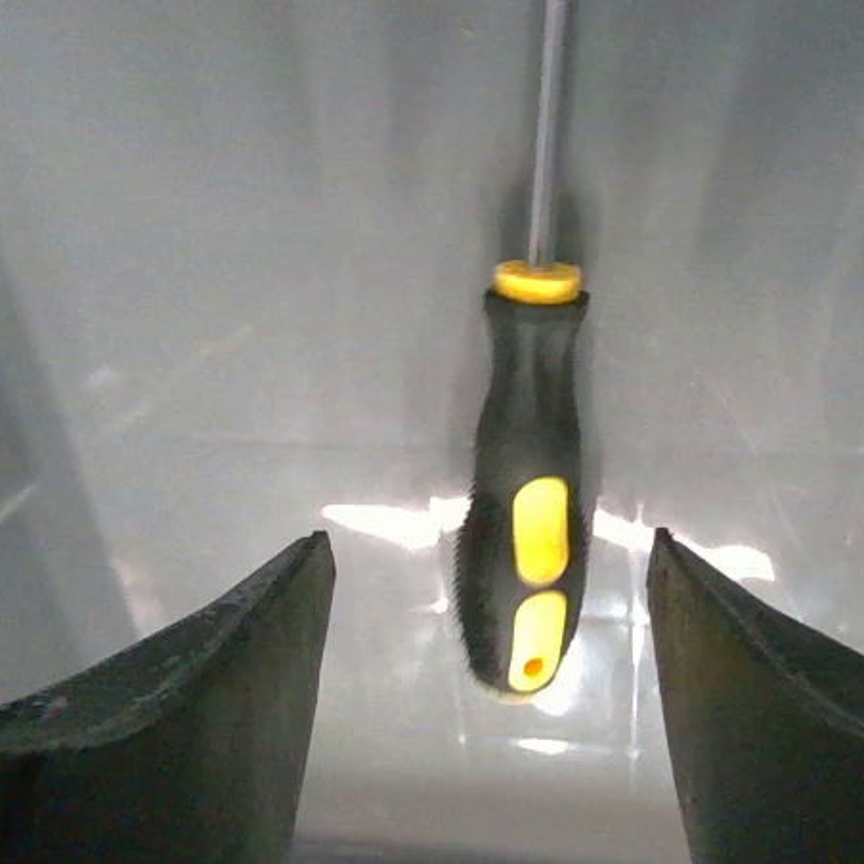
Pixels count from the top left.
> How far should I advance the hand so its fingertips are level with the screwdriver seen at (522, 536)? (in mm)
16 mm.
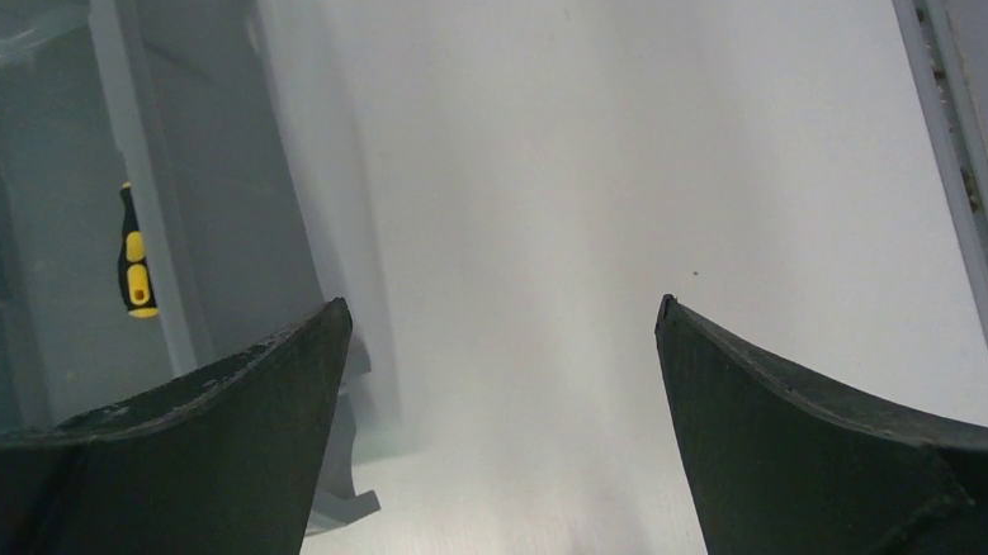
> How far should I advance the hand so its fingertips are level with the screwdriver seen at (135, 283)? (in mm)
149 mm.
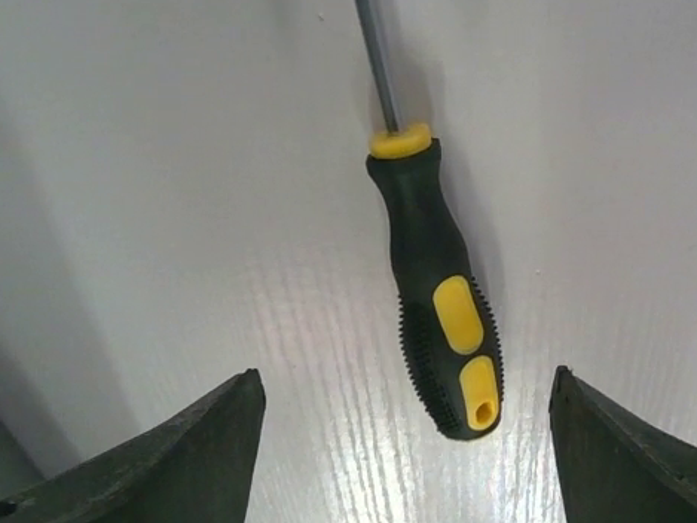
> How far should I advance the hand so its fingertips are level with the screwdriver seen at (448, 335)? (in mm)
31 mm.
